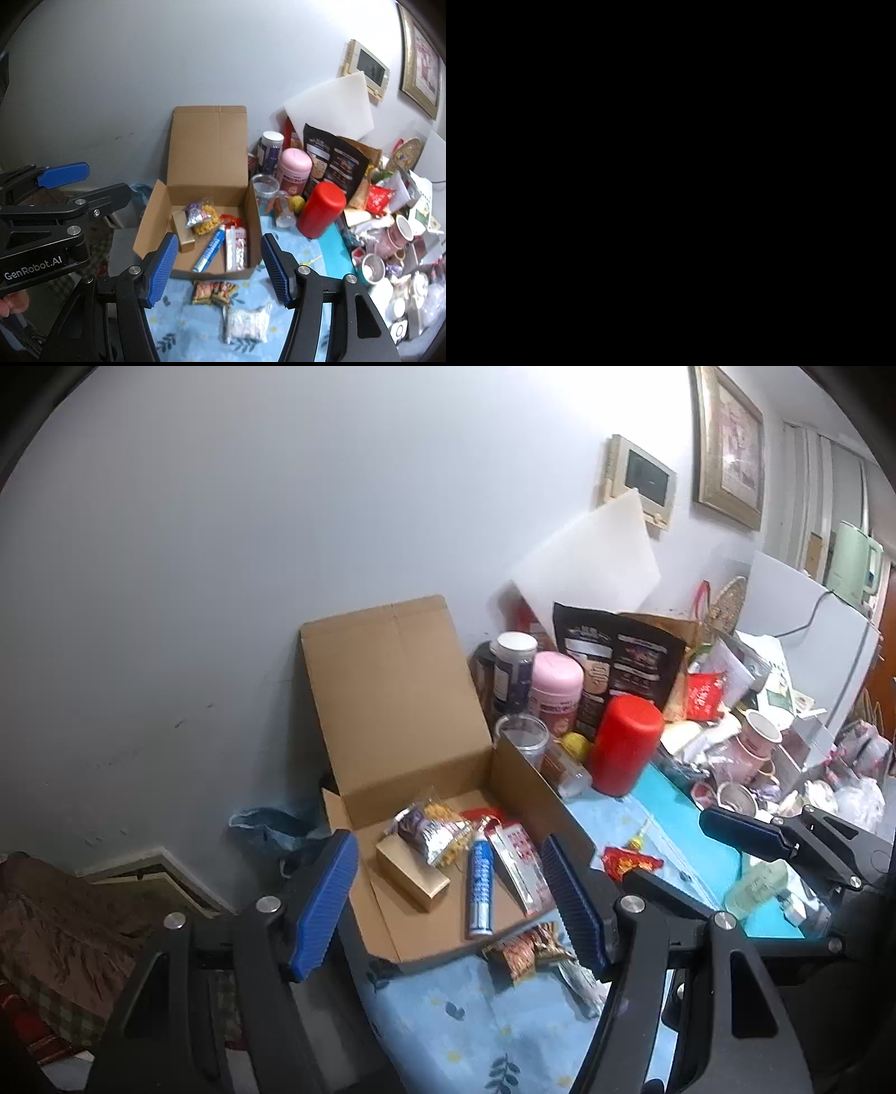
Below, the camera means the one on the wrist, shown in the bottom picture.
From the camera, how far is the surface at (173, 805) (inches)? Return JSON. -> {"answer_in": 20.4}
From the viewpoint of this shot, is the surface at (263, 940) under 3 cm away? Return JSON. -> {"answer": false}
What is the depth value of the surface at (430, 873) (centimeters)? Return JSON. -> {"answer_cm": 39.9}
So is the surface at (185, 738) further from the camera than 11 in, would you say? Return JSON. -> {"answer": true}
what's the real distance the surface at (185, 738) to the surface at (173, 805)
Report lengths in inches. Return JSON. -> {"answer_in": 6.9}
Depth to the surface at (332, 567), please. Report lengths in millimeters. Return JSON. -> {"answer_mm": 413}
